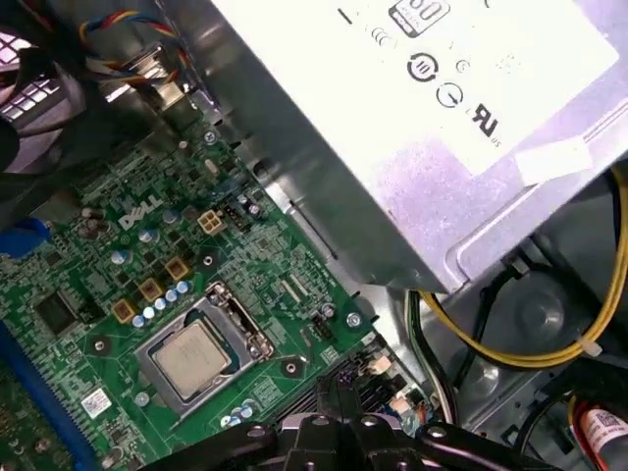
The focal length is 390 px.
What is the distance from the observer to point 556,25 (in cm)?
8.3

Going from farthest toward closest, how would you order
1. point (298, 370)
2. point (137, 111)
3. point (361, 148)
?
point (298, 370), point (137, 111), point (361, 148)

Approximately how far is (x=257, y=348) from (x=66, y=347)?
10.6 cm

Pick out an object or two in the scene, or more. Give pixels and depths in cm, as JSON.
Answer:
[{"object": "grey power-supply box", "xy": [392, 148], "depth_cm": 8.0}]

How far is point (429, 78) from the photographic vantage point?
3.22 inches

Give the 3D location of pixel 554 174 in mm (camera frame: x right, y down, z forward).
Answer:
(50, -14, 80)

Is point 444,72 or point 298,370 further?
point 298,370

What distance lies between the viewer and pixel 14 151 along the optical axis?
0.14 metres

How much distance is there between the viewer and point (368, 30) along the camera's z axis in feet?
0.27

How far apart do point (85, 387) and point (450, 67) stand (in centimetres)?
23.2

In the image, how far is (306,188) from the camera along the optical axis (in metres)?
0.15

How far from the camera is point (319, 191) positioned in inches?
5.17

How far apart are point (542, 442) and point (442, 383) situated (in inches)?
2.78

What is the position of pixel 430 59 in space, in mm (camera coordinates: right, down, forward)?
(25, -39, 82)

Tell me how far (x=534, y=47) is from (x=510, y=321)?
183 millimetres

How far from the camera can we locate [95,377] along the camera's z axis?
0.21m

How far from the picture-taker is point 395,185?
0.08 meters

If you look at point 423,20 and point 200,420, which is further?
point 200,420
